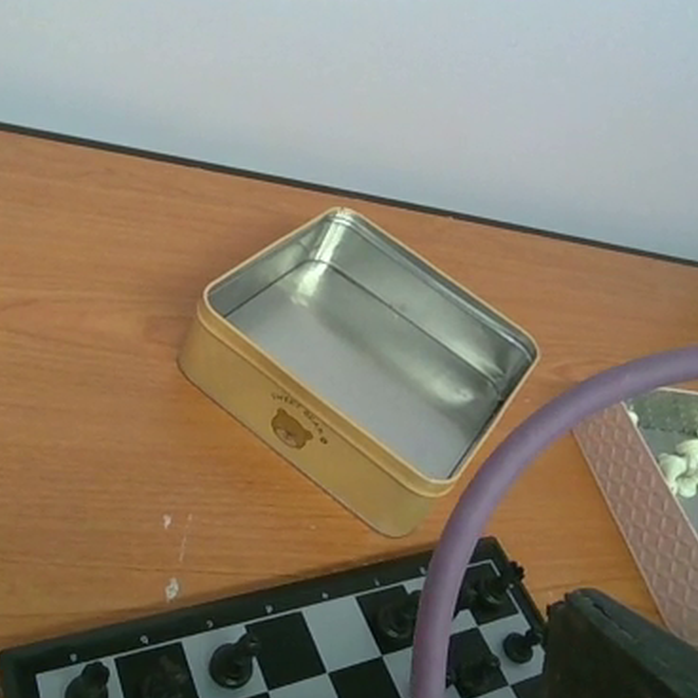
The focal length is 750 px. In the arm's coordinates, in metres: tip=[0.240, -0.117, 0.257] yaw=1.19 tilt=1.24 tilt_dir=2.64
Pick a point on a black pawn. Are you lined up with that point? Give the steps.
Black pawn: at (86, 697)
Where the gripper would land if lowered vertically: below the image
Gap right in the image ≈ -0.001 m
Gap up in the image ≈ 0.072 m
Image right, in the arm's axes = (cos(yaw), sin(yaw)) = (cos(1.19), sin(1.19)) = (0.372, 0.928)
Image up, in the arm's axes = (-sin(yaw), cos(yaw)) = (-0.928, 0.372)
Move = gap right × image right + gap up × image up = -0.001 × (0.372, 0.928) + 0.072 × (-0.928, 0.372) = (-0.067, 0.026) m
Goal = tip + move = (0.240, -0.117) + (-0.067, 0.026) = (0.173, -0.091) m
Length of the move = √((-0.067)² + 0.026²) = 0.072 m
Lined up (within 0.02 m)? 0.072 ≥ 0.02, so no
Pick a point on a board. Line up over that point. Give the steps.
Board: at (330, 678)
Where the gripper would land if lowered vertically: below the image
Gap right in the image ≈ 0.111 m
Gap up in the image ≈ 0.100 m
Image right, in the arm's axes = (cos(yaw), sin(yaw)) = (cos(1.19), sin(1.19)) = (0.372, 0.928)
Image up, in the arm's axes = (-sin(yaw), cos(yaw)) = (-0.928, 0.372)
Move = gap right × image right + gap up × image up = 0.111 × (0.372, 0.928) + 0.100 × (-0.928, 0.372) = (-0.052, 0.140) m
Goal = tip + move = (0.240, -0.117) + (-0.052, 0.140) = (0.188, 0.023) m
Length of the move = √((-0.052)² + 0.140²) = 0.149 m
Already lined up (within 0.02 m)? 0.149 ≥ 0.02, so no
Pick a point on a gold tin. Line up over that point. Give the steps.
Gold tin: at (334, 342)
Where the gripper would land if lowered vertically: below the image
Gap right in the image ≈ 0.133 m
Gap up in the image ≈ 0.346 m
Image right, in the arm's axes = (cos(yaw), sin(yaw)) = (cos(1.19), sin(1.19)) = (0.372, 0.928)
Image up, in the arm's axes = (-sin(yaw), cos(yaw)) = (-0.928, 0.372)
Move = gap right × image right + gap up × image up = 0.133 × (0.372, 0.928) + 0.346 × (-0.928, 0.372) = (-0.272, 0.252) m
Goal = tip + move = (0.240, -0.117) + (-0.272, 0.252) = (-0.032, 0.135) m
Length of the move = √((-0.272)² + 0.252²) = 0.371 m
Already lined up (within 0.02 m)? 0.371 ≥ 0.02, so no
